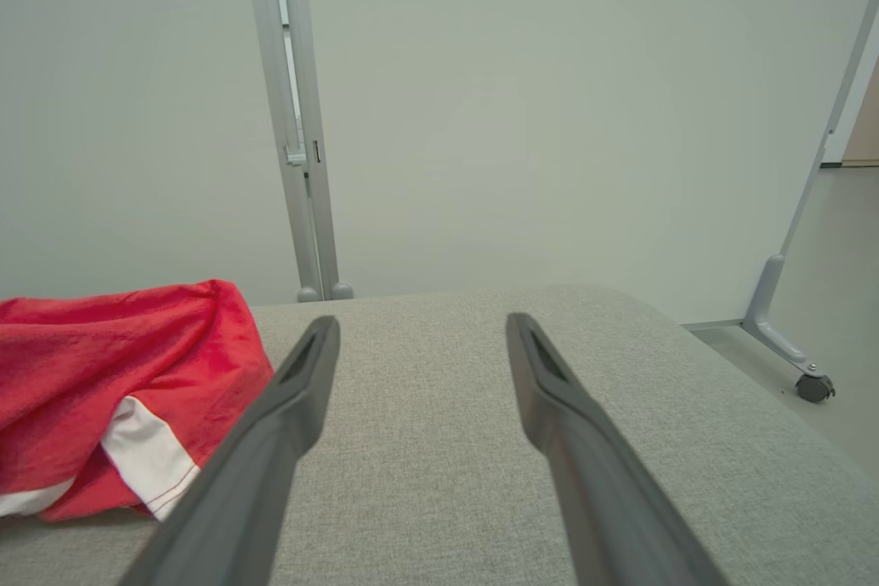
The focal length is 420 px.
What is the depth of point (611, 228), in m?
0.83
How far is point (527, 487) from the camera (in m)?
0.25
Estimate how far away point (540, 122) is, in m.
0.73
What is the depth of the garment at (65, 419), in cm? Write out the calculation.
Actual size ≈ 12.6 cm
Edges: (61, 301), (70, 517)
Size in the image = √((70 - 61)² + (517 - 301)²) = 216 px
Depth = focal length × actual size / size in the image = 420 × 12.6 / 216 = 24.5 cm
